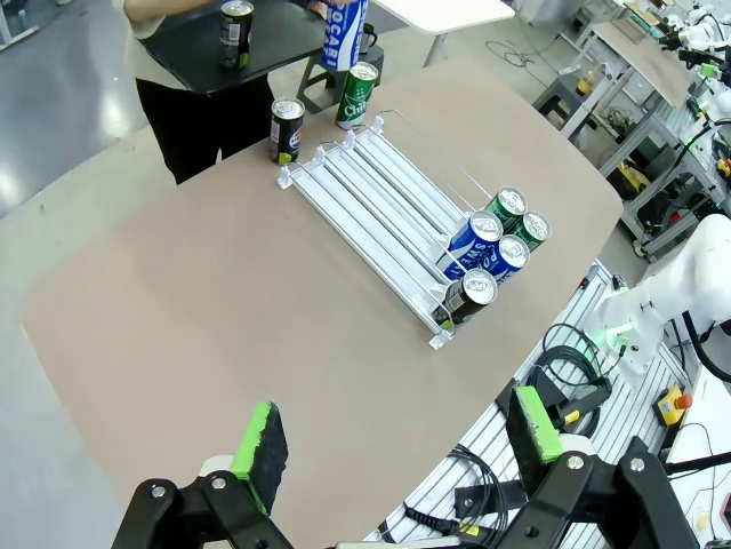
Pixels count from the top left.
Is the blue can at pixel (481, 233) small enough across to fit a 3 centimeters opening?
No.

